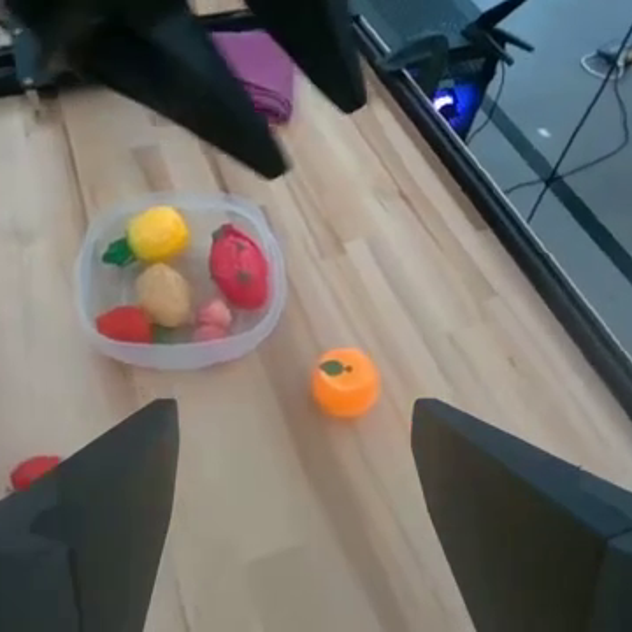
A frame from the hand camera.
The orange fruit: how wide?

Approximately 5.2 cm

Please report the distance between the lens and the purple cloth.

Approximately 65.8 cm

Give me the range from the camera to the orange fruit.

Approximately 43.1 cm

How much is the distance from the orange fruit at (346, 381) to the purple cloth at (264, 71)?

Approximately 40.9 cm

